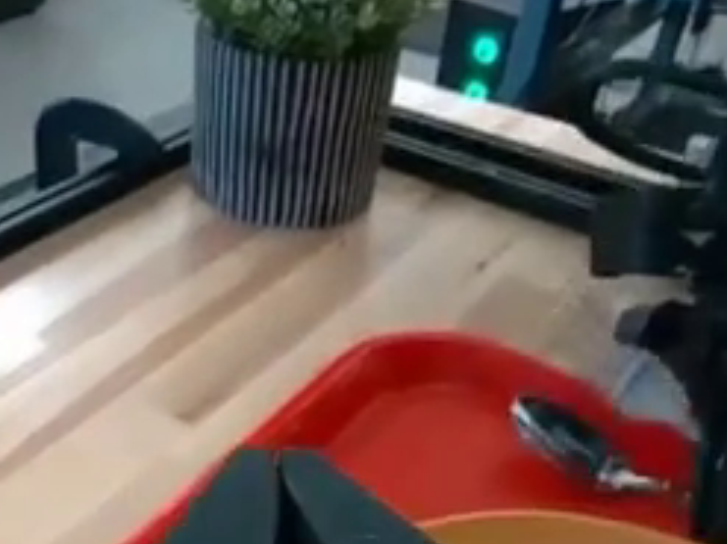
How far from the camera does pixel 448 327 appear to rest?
1.892 feet

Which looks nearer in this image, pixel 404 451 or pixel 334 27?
pixel 404 451

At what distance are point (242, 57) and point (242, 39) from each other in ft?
0.036

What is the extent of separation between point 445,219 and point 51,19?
11.839 ft

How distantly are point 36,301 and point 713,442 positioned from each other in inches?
14.19

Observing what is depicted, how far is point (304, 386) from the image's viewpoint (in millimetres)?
508

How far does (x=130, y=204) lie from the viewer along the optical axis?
65.9 cm

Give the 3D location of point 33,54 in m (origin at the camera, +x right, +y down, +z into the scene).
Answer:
(-1.255, -0.834, 3.528)

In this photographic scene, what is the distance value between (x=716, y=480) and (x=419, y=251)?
297 mm

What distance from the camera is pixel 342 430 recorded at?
476 millimetres

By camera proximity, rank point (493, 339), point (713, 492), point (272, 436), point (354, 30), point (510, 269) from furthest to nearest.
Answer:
point (510, 269)
point (354, 30)
point (493, 339)
point (272, 436)
point (713, 492)

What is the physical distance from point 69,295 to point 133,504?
17.9 centimetres

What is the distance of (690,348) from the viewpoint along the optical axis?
0.406 metres

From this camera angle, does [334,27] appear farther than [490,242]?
No

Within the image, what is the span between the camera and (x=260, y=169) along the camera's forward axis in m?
0.631

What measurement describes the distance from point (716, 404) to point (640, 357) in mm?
70

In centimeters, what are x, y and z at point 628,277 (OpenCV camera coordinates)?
(16.7, 0.5, 65.6)

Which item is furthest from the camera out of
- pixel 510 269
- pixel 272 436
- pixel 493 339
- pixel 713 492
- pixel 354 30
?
pixel 510 269

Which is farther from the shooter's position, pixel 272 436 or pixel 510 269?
pixel 510 269

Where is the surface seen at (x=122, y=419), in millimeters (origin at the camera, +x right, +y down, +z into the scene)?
(-120, 73, 461)

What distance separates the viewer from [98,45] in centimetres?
366.9

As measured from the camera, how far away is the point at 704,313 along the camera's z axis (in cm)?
39.5

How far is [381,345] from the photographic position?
0.508m
